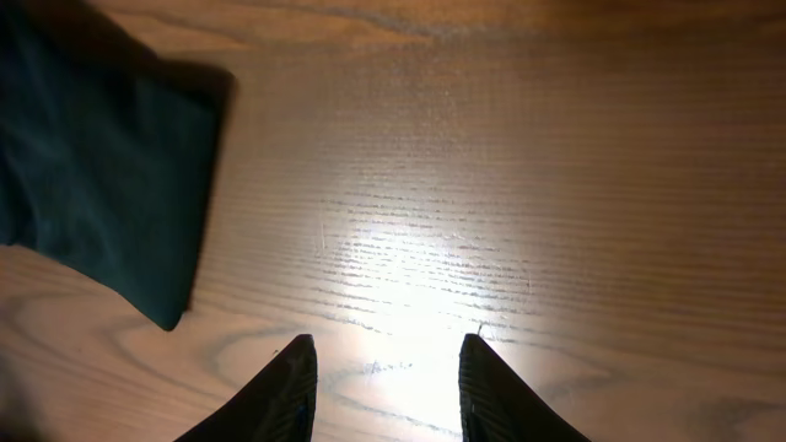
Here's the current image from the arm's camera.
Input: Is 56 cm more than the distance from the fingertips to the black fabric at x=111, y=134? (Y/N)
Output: Y
